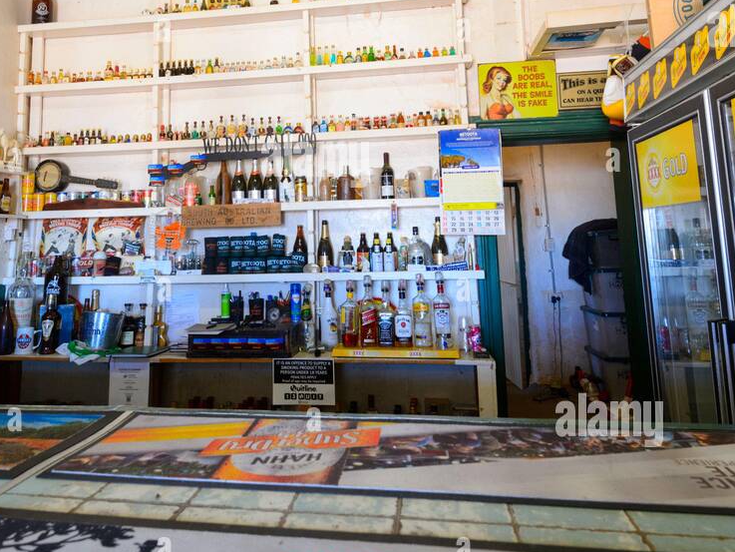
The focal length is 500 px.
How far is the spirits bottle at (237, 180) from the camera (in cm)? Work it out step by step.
Opposite edges: (239, 163), (239, 203)
Physical size ~ 30.0 cm
Size in pixels = 203 - 163 = 40 px
Depth = focal length * physical size / size in pixels = 500 * 30.0 / 40 = 375.0 cm
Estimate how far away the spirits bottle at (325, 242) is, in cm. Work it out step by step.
Opposite edges: (325, 220), (325, 272)
Physical size ~ 37.5 cm
Size in pixels = 272 - 220 = 52 px
Depth = focal length * physical size / size in pixels = 500 * 37.5 / 52 = 360.6 cm
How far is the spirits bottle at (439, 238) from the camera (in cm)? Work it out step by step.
Opposite edges: (435, 217), (441, 265)
Physical size ~ 34.5 cm
Size in pixels = sqrt((441 - 435)**2 + (265 - 217)**2) = 48 px
Depth = focal length * physical size / size in pixels = 500 * 34.5 / 48 = 359.4 cm
